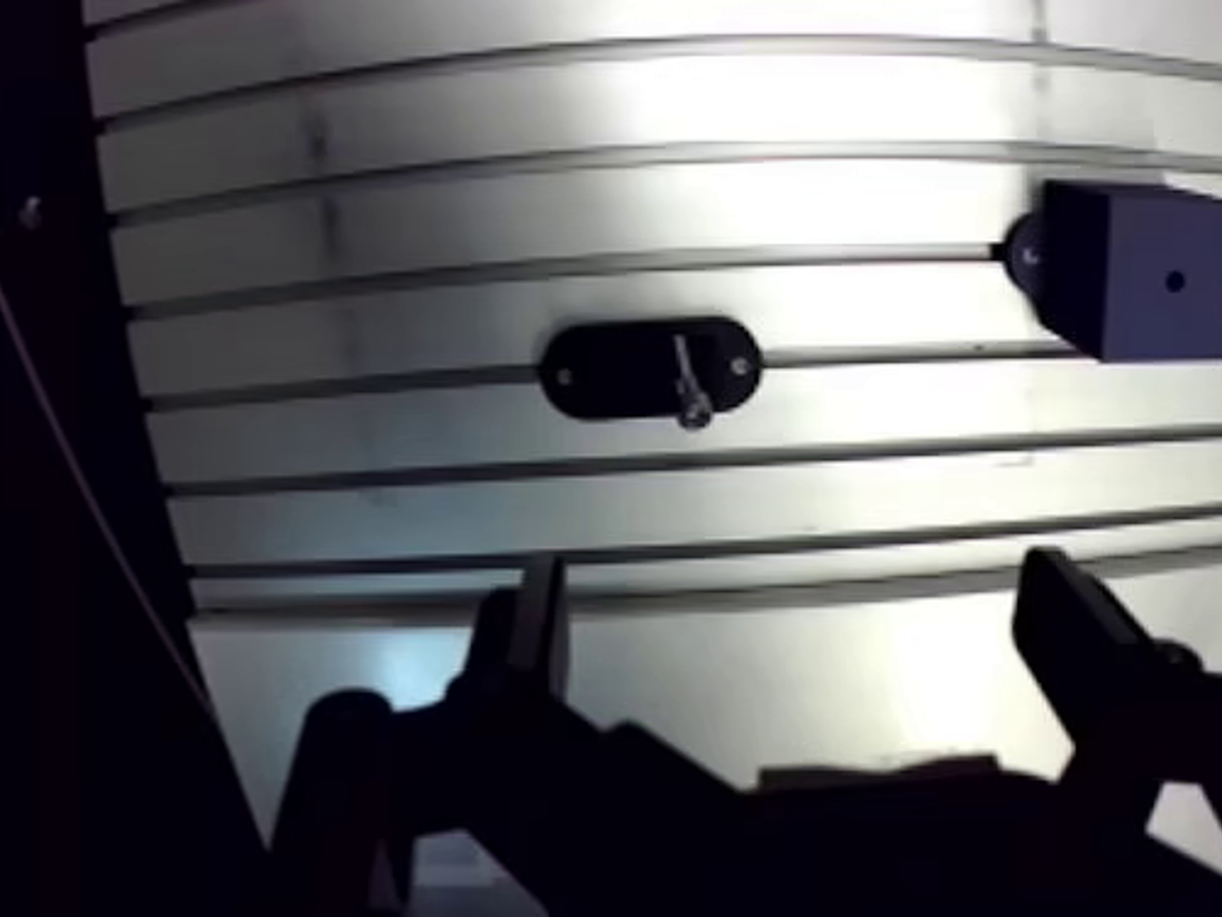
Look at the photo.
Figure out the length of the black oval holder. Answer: 10.6 centimetres
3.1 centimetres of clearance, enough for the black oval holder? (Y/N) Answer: N
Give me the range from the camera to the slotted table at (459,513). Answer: 47.5 centimetres
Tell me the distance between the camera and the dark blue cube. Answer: 35.6 centimetres
